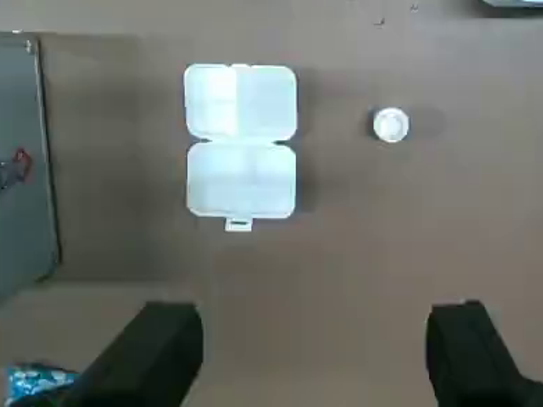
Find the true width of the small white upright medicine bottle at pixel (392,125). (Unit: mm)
around 33 mm
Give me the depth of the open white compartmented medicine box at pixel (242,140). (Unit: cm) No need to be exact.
around 54 cm
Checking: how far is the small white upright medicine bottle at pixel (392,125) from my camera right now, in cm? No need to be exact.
around 51 cm
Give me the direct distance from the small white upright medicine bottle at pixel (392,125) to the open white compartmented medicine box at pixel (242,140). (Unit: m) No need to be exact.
around 0.15 m
